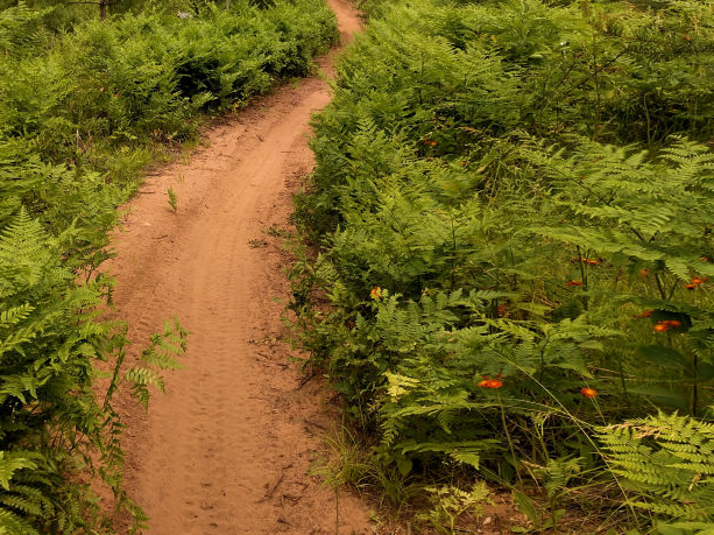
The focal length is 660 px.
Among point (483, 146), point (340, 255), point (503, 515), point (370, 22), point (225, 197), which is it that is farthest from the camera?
point (370, 22)

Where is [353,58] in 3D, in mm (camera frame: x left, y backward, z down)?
(76, -11556, -3669)

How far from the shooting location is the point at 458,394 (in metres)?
4.30

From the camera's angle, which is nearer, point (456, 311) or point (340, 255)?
point (456, 311)

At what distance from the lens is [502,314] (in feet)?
16.7

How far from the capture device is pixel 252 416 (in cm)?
549

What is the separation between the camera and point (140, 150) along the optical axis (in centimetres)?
1001

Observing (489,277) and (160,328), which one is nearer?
(489,277)

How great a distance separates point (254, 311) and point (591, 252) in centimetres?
327

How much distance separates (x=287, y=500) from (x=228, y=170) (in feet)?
21.9

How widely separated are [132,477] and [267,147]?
7694 mm

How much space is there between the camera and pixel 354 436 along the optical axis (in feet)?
16.7

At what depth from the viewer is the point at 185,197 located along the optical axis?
362 inches

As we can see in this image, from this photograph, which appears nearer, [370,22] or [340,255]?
[340,255]

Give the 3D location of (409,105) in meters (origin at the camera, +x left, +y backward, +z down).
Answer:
(-0.65, -8.55, -2.08)

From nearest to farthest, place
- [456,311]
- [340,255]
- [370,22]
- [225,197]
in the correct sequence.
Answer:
[456,311] → [340,255] → [225,197] → [370,22]

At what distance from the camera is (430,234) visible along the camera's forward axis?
5.33 m

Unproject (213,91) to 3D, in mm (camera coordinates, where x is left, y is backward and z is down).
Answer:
(2847, -12775, -3496)

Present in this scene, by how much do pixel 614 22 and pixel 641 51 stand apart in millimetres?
2255

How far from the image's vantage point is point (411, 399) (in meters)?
4.48

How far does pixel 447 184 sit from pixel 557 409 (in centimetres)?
263

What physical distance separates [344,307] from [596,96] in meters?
4.35

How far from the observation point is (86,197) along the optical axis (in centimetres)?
626
